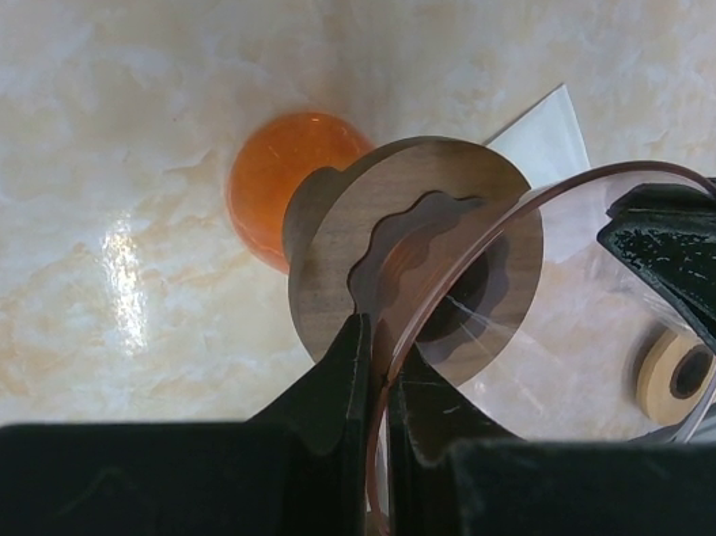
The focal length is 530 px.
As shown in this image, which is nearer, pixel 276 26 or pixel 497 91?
pixel 276 26

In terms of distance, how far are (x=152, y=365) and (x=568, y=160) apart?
12.11 inches

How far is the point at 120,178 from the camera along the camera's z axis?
0.869ft

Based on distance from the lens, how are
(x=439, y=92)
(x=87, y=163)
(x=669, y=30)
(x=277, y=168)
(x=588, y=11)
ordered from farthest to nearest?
(x=669, y=30) → (x=588, y=11) → (x=439, y=92) → (x=277, y=168) → (x=87, y=163)

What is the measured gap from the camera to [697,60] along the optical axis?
397mm

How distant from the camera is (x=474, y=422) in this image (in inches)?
3.18

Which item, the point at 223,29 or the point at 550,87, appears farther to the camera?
the point at 550,87

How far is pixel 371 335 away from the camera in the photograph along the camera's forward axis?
0.13 m

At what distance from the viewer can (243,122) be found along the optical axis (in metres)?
0.28

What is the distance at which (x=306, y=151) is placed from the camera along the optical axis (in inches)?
11.44

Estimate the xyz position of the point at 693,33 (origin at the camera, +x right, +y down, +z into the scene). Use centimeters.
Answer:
(25.2, -17.7, 38.6)

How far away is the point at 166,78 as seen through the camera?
257mm

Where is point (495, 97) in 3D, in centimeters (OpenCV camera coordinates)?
(8.8, -10.9, 33.5)

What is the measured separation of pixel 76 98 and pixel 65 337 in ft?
0.40

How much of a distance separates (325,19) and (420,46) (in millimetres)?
60

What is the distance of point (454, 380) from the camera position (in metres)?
0.20

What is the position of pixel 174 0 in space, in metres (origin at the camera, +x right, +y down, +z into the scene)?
(-0.085, -0.125, 0.247)

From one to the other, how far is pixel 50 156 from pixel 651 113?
40.2cm

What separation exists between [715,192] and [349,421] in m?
0.11

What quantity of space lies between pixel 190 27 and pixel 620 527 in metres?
0.28

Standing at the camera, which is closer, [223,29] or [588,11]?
[223,29]

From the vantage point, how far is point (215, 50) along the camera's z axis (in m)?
0.26

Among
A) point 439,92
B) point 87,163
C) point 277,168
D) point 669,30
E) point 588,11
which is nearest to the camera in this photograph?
point 87,163
